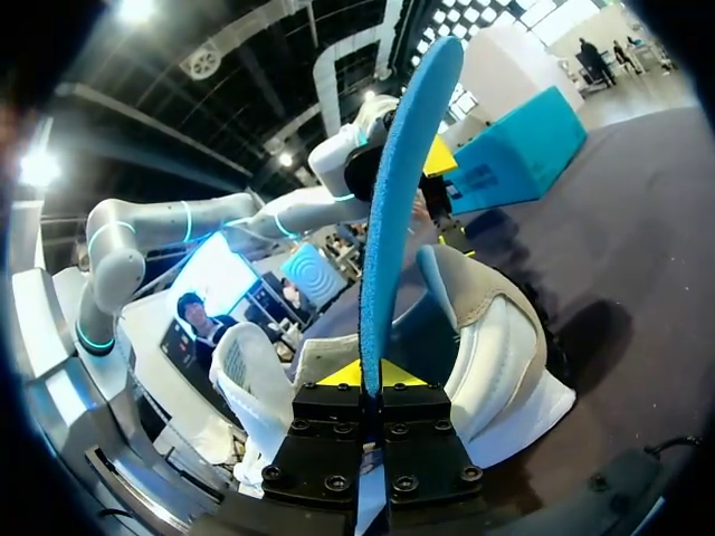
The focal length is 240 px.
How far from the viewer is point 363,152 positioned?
0.229 metres

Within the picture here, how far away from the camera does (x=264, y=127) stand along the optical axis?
14.907 ft

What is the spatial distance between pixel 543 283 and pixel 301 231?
46.9 centimetres

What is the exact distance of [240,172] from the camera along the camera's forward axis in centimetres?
522.0

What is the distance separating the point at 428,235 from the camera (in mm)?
672

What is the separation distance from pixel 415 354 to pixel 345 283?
3324 mm

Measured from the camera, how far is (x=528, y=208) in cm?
30.8

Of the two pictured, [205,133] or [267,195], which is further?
[267,195]

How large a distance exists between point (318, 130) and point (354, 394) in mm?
7346

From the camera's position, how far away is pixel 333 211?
1.447ft

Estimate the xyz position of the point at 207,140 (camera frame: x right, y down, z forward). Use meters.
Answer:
(-3.507, -2.844, 3.437)

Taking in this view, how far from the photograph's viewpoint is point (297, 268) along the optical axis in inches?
127.36

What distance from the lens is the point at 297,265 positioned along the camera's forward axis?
3.227m

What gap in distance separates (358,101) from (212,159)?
4.368 m

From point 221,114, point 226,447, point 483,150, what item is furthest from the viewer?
point 221,114

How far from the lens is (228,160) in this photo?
450.9 cm

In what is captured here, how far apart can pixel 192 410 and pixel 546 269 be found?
10.700ft

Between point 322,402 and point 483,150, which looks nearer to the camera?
point 322,402

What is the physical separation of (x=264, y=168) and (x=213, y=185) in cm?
163.9

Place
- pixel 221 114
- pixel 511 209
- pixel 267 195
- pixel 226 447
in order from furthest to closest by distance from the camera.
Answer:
pixel 267 195
pixel 221 114
pixel 226 447
pixel 511 209

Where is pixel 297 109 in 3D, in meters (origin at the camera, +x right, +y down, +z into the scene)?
(-1.932, -4.220, 4.727)

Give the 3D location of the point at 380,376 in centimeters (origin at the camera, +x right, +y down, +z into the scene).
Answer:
(0.3, 4.4, 9.5)
